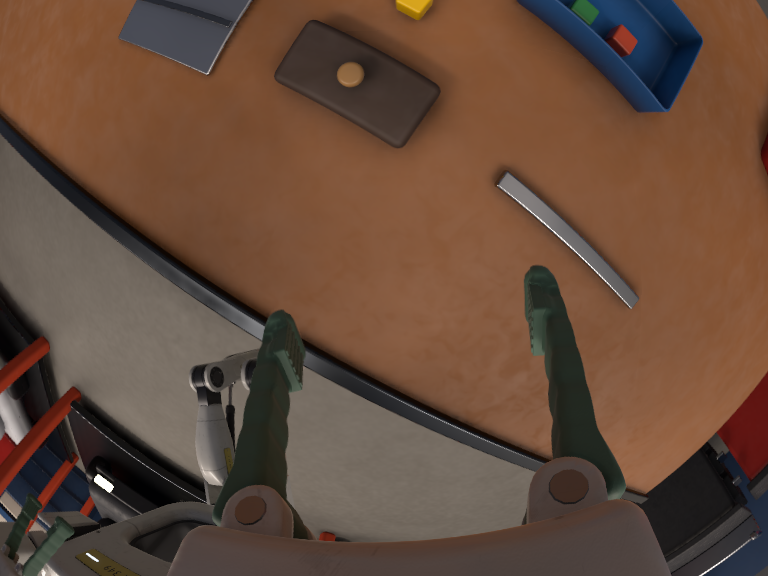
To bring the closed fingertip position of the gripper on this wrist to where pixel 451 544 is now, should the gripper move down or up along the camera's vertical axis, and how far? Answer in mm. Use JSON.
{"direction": "down", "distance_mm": 30}

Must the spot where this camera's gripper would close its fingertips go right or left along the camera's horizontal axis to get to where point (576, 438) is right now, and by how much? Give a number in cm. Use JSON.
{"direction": "right", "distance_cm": 3.6}

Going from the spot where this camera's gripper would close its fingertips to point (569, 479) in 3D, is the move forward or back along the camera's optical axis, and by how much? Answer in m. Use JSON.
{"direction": "back", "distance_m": 0.120}

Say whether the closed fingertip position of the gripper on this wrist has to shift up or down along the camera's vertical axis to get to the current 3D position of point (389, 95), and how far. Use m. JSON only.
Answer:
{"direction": "up", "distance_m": 0.176}

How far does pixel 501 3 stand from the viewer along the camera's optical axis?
8.52 inches

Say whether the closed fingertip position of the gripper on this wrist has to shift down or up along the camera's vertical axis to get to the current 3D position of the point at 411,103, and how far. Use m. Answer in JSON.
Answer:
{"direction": "up", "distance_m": 0.169}

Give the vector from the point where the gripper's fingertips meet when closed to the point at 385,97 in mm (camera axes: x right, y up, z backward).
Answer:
(-12, 175, -69)

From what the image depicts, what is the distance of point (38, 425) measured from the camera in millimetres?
1359

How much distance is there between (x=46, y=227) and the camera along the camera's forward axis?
1262 mm

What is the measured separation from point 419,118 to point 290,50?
5.23 inches

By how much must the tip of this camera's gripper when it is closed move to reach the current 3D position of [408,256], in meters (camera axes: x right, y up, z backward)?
(0.011, 0.046, -0.155)

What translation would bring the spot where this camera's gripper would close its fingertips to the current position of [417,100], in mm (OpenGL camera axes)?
(14, 172, -68)

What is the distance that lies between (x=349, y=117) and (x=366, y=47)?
0.217 feet

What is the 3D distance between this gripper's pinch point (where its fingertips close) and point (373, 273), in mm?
170

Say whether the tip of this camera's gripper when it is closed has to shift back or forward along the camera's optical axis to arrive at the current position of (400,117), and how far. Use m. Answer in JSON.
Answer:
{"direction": "forward", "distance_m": 0.075}

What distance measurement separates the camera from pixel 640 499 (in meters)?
0.525

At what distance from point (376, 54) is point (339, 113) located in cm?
6.2

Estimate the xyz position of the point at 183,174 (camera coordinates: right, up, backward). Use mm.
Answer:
(-226, 128, -306)

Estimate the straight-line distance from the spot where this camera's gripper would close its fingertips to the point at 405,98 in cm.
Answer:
18.6

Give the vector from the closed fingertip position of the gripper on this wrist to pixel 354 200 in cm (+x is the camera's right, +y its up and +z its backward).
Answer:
(-4.2, 9.9, -13.5)
